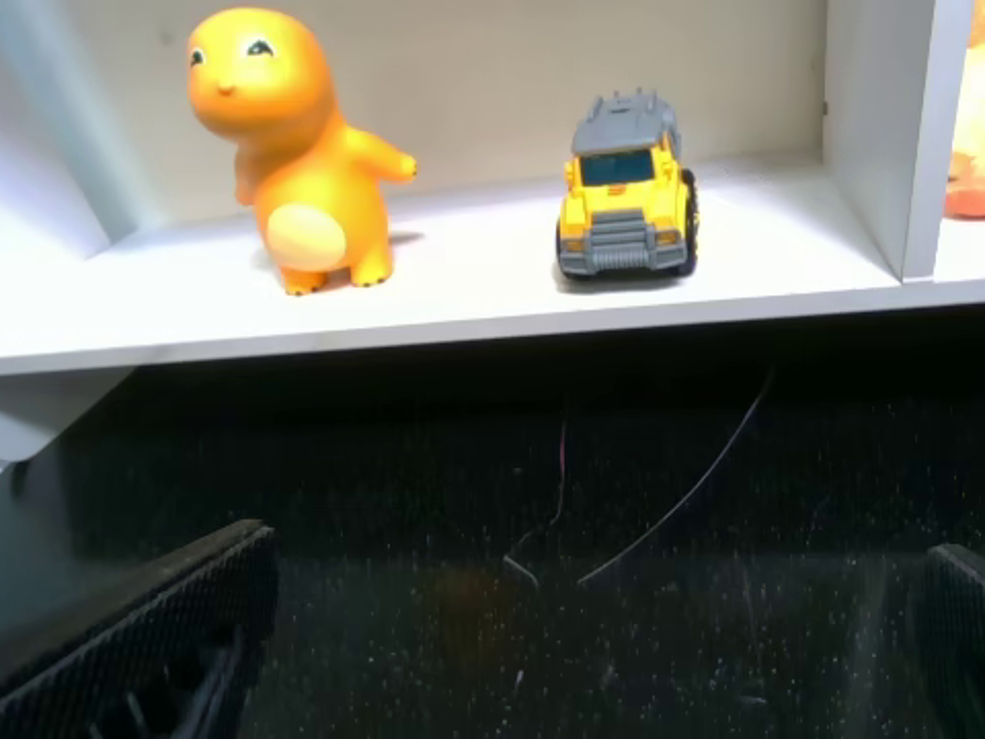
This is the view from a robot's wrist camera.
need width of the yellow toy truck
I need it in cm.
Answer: ~5.8 cm.
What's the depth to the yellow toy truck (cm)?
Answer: ~28.3 cm.
